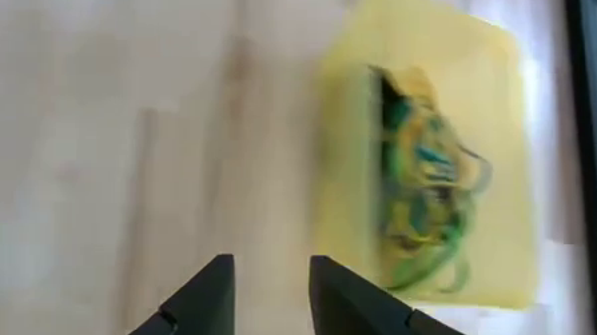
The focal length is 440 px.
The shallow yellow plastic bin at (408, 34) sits 24 centimetres from the gripper's fingertips.
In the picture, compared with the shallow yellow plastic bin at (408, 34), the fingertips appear lower.
